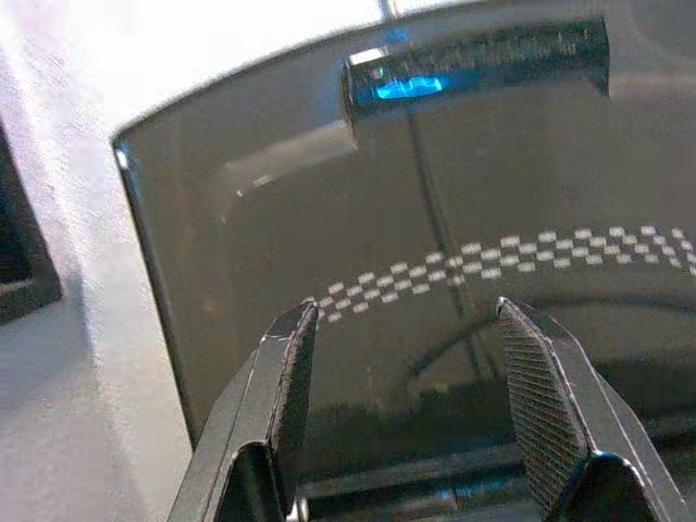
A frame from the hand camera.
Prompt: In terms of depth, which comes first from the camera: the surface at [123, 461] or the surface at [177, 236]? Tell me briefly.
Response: The surface at [177, 236] is closer.

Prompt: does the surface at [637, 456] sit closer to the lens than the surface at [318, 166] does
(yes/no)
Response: Yes

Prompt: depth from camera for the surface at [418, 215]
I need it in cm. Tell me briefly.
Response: The depth is 25.6 cm.

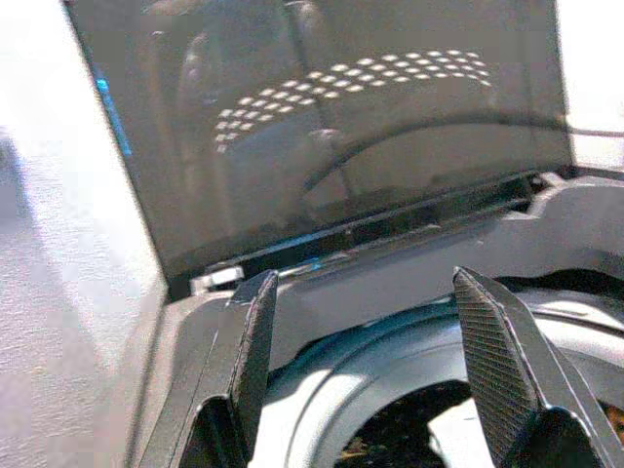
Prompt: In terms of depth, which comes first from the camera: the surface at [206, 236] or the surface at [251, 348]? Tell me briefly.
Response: The surface at [251, 348] is closer.

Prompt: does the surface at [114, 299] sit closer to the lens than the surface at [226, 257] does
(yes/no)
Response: No

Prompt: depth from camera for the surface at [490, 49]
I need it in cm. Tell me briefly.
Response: The depth is 36.0 cm.

